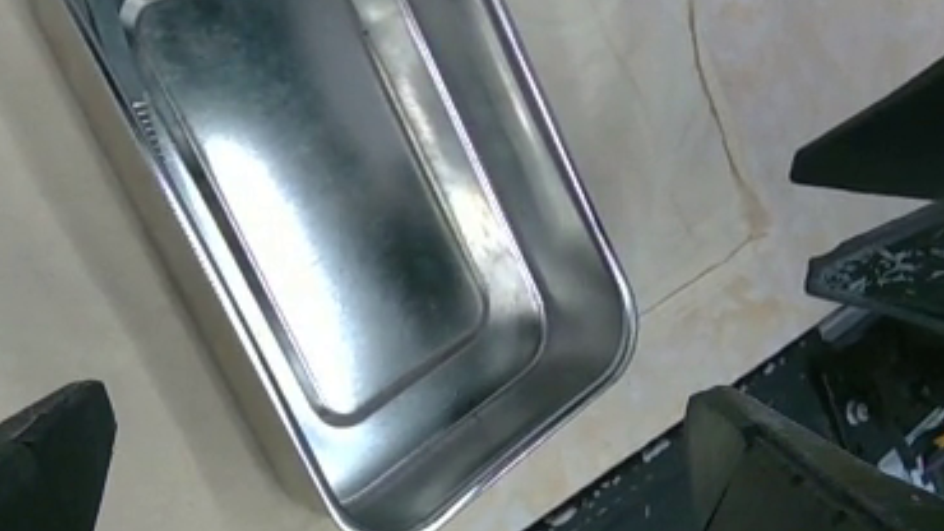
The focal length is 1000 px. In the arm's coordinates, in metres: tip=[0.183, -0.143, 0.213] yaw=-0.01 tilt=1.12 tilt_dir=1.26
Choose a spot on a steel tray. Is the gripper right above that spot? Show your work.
Steel tray: pixel (309, 93)
Where the gripper would land: (82, 431)
Offset right in the image ~ 0.079 m
Offset up in the image ~ 0.128 m
Image right, in the arm's axes = (cos(yaw), sin(yaw)) = (cos(-0.01), sin(-0.01)) = (1.000, -0.010)
Image up, in the arm's axes = (-sin(yaw), cos(yaw)) = (0.010, 1.000)
Move = offset right * image right + offset up * image up = 0.079 * (1.000, -0.010) + 0.128 * (0.010, 1.000) = (0.080, 0.127) m
New position = tip + move = (0.183, -0.143) + (0.080, 0.127) = (0.263, -0.016) m
Distance to move = sqrt(0.080**2 + 0.127**2) = 0.150 m
Lined up (within 0.02 m)? 0.150 >= 0.02, so no
